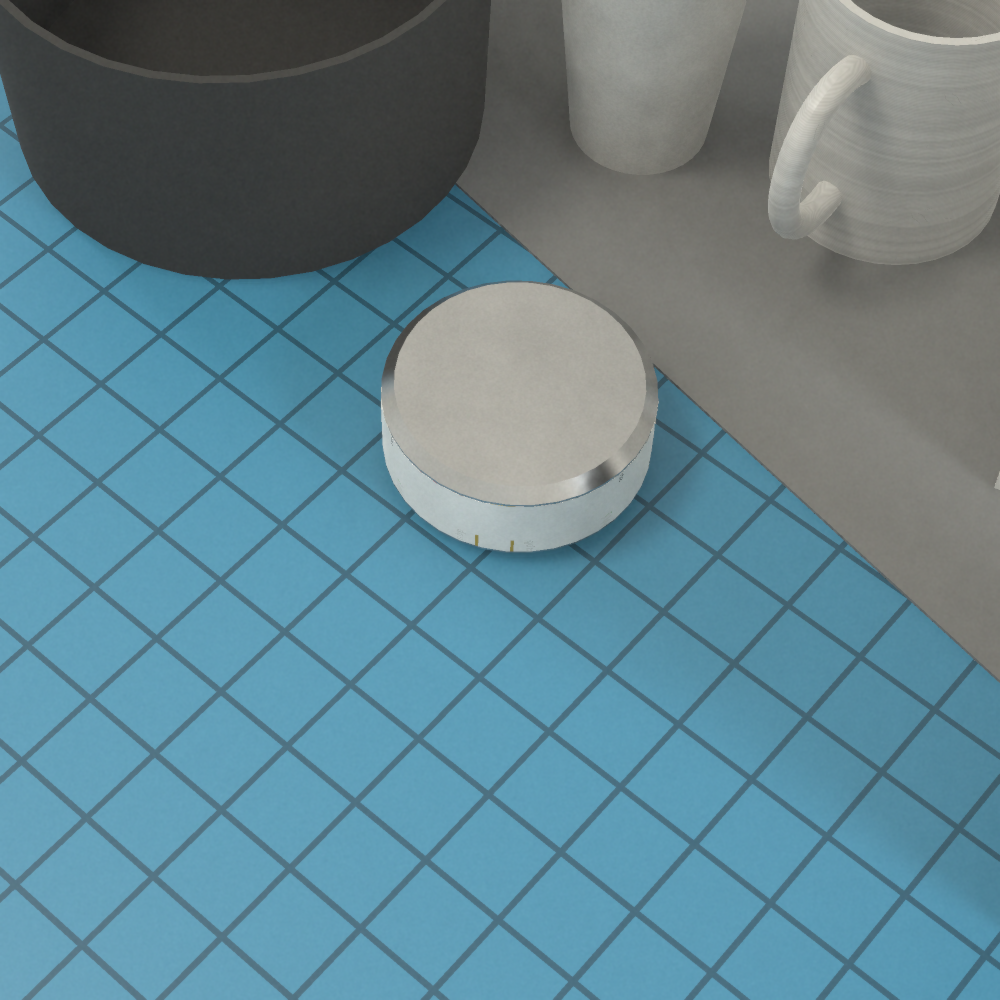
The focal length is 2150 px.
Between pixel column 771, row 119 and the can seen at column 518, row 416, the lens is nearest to the can seen at column 518, row 416.
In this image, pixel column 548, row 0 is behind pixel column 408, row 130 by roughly 10.4 centimeters.
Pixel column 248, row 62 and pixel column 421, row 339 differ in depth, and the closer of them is pixel column 421, row 339.
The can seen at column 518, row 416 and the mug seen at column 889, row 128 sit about 15.0 centimeters from each other.
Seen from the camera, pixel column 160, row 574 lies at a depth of 65.6 centimeters.
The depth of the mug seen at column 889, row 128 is 67.4 centimeters.
